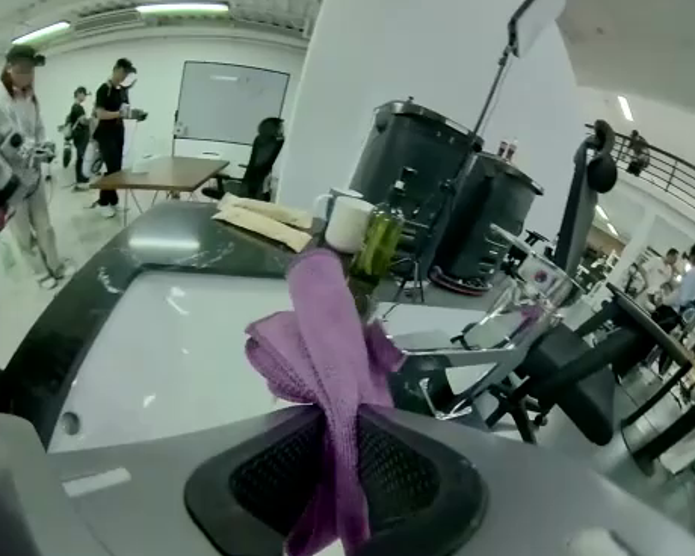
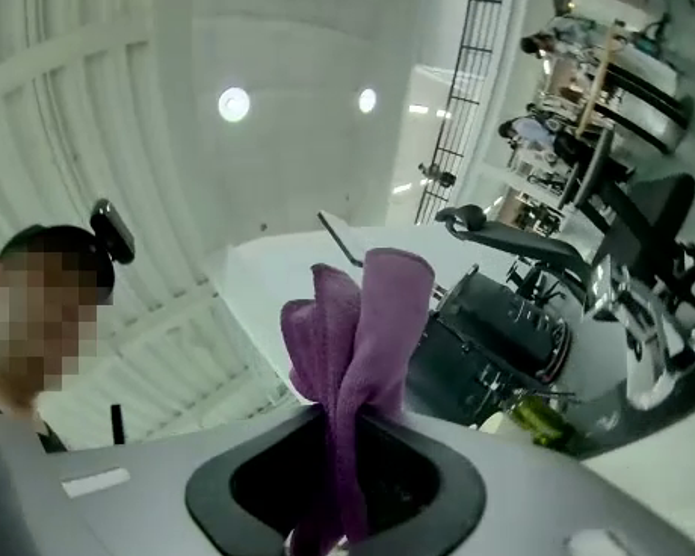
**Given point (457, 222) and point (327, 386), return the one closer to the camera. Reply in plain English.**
Point (327, 386), it seems.

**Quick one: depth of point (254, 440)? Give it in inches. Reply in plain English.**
Somewhere near 2.5 in.

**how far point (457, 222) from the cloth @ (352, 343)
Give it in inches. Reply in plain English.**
roughly 37.4 in

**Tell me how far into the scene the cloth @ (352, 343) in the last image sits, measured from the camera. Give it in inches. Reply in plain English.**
4.1 in, roughly.

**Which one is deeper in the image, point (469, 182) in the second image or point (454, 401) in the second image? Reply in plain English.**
Point (469, 182) in the second image sits farther back.

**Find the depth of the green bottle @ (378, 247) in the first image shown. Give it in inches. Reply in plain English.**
Its depth is about 14.0 in.

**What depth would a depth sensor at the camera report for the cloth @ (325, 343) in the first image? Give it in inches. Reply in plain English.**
The cloth @ (325, 343) in the first image sits about 4.0 in away.

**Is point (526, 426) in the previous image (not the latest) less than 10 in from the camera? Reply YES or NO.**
NO

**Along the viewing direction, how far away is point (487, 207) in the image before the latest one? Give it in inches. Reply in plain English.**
Around 56.4 in.

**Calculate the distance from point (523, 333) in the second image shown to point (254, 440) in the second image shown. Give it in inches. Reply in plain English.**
Around 75.7 in.

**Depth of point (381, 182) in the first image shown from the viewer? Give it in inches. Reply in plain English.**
About 44.3 in.

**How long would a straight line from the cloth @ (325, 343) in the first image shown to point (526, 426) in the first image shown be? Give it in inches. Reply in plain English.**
Straight line: 41.5 in.

